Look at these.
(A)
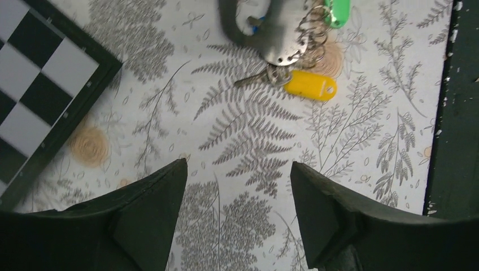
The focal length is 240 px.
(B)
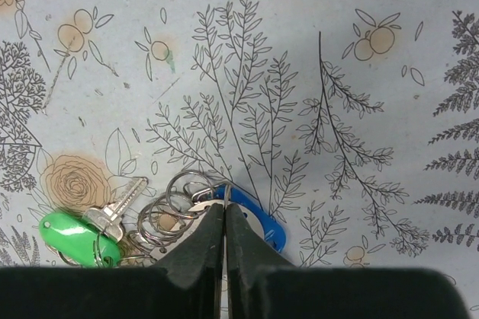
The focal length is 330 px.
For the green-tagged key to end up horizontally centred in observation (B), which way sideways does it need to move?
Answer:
right
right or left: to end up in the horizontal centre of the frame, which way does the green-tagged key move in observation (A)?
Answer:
left
